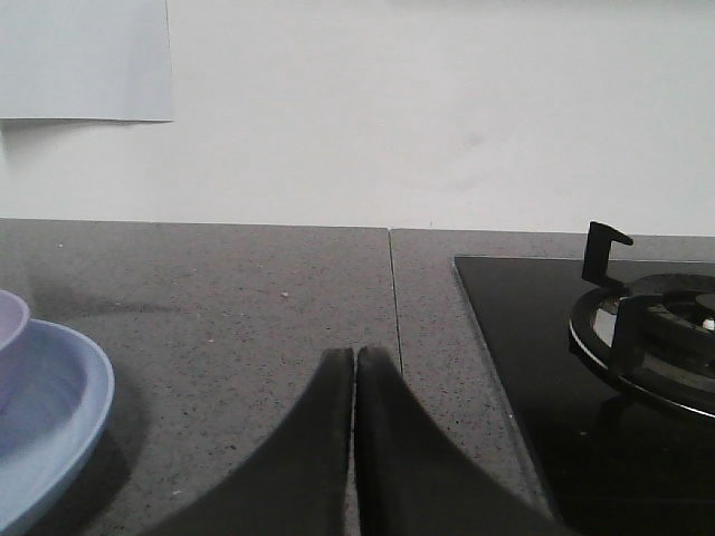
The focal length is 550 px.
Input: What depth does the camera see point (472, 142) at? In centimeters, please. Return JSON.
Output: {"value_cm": 58.9}
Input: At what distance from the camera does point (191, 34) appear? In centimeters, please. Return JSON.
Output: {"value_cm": 56.1}
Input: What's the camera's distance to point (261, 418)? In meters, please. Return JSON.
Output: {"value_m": 0.299}
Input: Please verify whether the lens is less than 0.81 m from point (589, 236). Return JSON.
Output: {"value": true}
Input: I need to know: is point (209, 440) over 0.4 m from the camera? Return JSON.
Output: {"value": false}
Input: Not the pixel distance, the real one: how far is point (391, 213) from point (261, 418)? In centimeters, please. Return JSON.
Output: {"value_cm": 35.5}
